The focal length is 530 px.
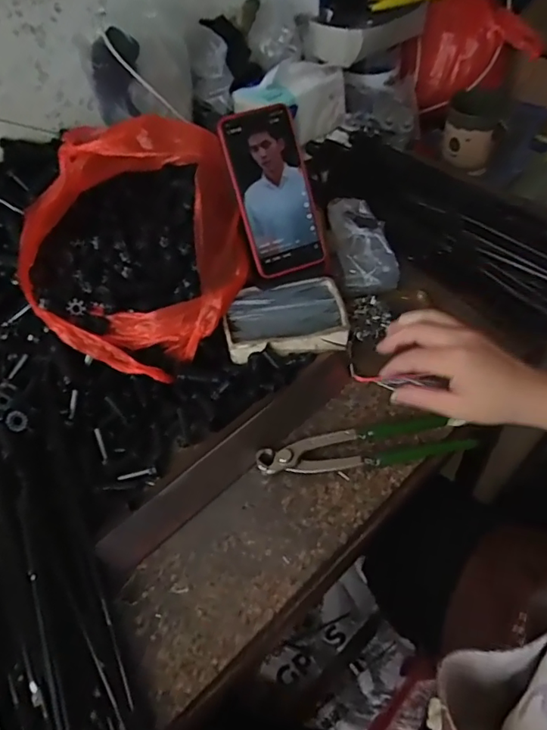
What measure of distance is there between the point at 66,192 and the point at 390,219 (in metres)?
0.382

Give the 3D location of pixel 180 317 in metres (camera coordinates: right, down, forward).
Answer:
(-0.092, -0.047, 0.526)

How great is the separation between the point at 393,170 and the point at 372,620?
0.869m

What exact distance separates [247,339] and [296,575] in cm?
23.2

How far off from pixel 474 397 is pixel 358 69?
0.617 metres

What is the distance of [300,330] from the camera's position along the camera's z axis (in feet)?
1.858

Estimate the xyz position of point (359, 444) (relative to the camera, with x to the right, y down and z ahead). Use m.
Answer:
(0.081, 0.075, 0.502)

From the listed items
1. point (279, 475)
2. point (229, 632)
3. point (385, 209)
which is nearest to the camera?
point (229, 632)

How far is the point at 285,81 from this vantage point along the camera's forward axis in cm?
73.3

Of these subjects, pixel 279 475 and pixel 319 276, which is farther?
pixel 319 276

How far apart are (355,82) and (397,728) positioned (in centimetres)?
114.4

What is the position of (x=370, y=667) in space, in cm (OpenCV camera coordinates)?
(19.5, 60.9, 108.0)

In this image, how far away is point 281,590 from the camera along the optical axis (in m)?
0.427

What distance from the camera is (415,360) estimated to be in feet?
1.450

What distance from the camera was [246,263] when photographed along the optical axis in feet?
1.885

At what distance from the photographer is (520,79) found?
2.787ft

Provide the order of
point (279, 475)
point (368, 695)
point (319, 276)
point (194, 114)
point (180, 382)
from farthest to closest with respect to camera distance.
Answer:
point (368, 695) → point (194, 114) → point (319, 276) → point (180, 382) → point (279, 475)

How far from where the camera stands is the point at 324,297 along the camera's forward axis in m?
0.596

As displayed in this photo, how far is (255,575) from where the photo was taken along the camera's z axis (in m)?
0.435

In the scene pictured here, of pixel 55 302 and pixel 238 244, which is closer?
pixel 55 302

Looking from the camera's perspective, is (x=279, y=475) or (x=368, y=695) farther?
(x=368, y=695)

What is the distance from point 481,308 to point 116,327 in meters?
0.397

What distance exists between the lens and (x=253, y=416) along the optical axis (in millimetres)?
519
